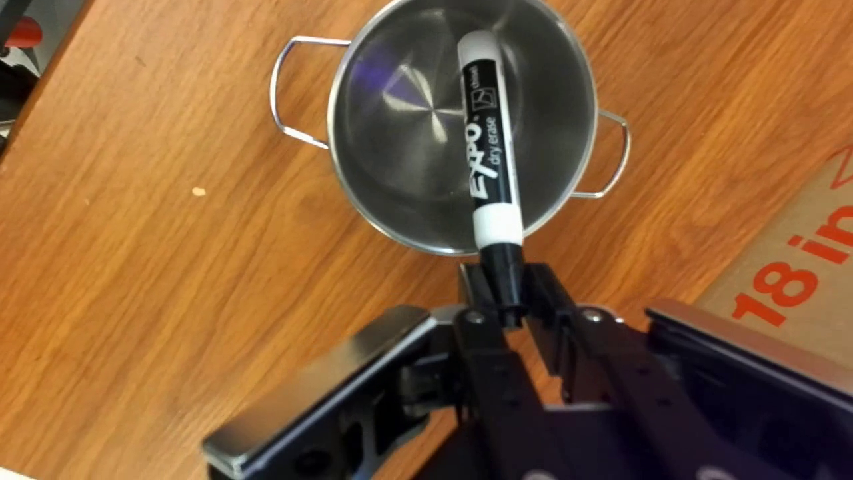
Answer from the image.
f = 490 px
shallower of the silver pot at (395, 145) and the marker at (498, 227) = the marker
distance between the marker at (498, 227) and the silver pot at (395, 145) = 94 mm
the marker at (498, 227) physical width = 16 mm
